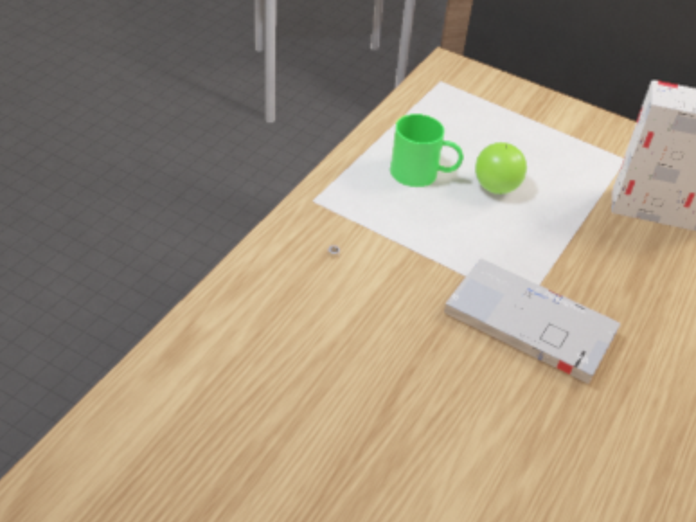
The estimated depth of the box near (686, 157) from the camera is 1.32 m.
The distance from the spot at pixel (96, 177) to the mug near (419, 157) is 1.33 m.
In the real scene, the box near (686, 157) and the spot at pixel (463, 269) are separated by 0.37 m, point to point.
The mug near (419, 157) appears at a camera distance of 1.39 m.
